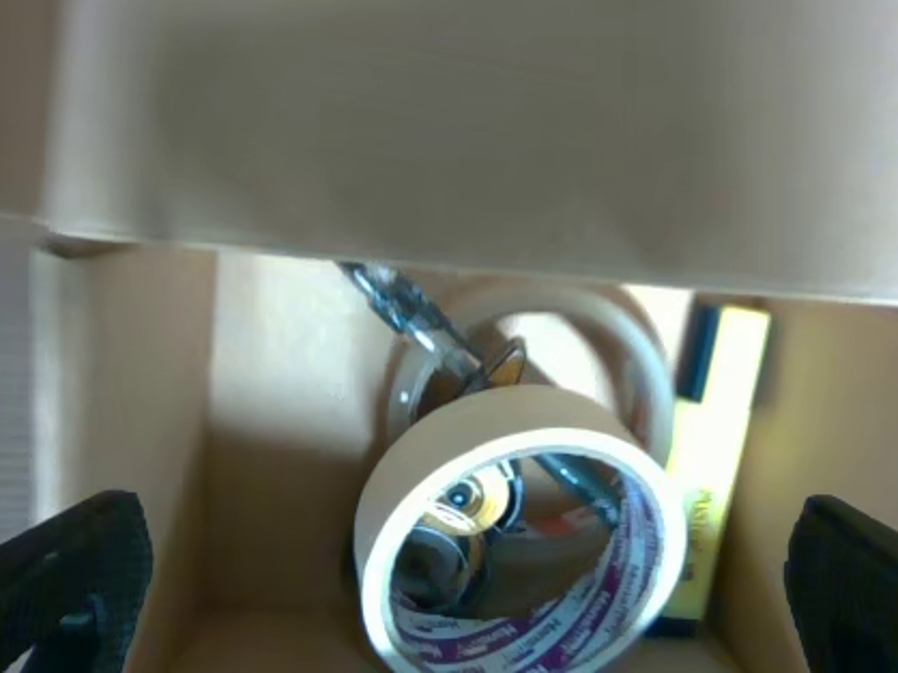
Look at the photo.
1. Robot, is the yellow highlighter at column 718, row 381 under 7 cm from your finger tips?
no
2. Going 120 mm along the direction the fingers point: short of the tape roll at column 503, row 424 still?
no
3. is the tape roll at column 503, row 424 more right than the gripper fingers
yes
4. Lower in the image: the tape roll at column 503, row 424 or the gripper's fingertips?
the gripper's fingertips
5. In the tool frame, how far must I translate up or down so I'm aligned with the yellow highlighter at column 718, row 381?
down by 5.4 cm
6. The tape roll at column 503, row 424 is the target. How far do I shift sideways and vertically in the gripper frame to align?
right by 1.1 cm; down by 3.7 cm
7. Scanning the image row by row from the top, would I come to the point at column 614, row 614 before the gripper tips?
no
